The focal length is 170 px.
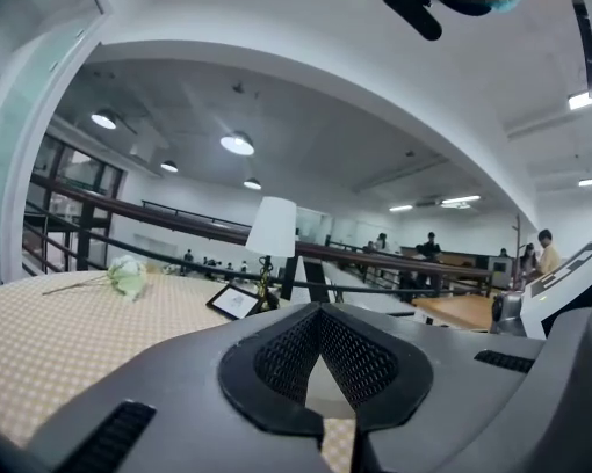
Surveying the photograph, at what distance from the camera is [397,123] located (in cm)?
112.8

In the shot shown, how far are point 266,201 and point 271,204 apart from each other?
2.3cm

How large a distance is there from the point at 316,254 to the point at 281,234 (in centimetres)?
48.6

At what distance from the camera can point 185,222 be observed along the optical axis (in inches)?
32.75

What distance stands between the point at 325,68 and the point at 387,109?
1.826ft

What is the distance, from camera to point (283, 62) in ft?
2.729

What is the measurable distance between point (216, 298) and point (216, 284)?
190 millimetres

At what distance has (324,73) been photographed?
2.843ft

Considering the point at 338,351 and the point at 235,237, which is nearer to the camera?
the point at 338,351

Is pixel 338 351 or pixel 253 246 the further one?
pixel 253 246

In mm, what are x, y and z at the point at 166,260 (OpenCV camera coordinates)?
(-684, 137, 842)

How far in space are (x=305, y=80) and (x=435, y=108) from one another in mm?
1245

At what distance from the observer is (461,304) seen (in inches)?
35.68

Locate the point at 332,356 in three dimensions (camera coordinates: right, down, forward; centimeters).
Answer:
(2.0, 7.2, 9.4)

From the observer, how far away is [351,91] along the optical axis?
3.146ft

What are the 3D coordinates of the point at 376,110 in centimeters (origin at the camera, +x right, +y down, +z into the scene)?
(61.0, -97.1, 106.9)

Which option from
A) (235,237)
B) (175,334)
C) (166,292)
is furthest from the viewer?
(235,237)

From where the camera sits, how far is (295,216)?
552mm

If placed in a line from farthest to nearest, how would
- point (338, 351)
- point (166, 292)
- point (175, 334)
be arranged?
point (166, 292)
point (175, 334)
point (338, 351)

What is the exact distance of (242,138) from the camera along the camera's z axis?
7.195 feet

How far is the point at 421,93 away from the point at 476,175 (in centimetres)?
119.0

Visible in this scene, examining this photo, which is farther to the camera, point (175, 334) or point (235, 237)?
point (235, 237)

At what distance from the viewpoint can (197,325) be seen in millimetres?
409
